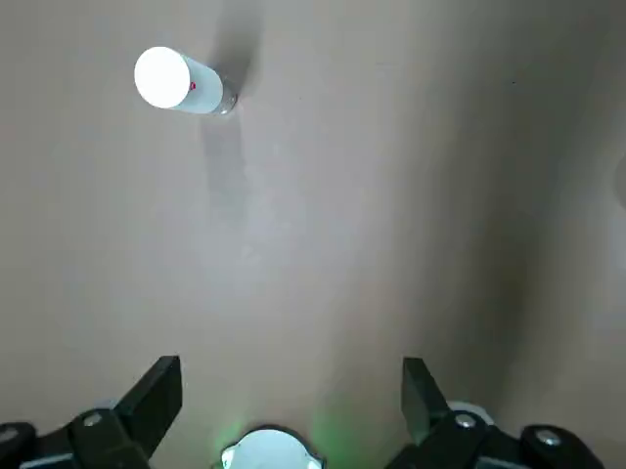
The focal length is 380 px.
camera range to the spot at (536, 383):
64.5 centimeters
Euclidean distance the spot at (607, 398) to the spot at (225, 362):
66.3 centimeters
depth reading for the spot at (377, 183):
57.6 centimeters
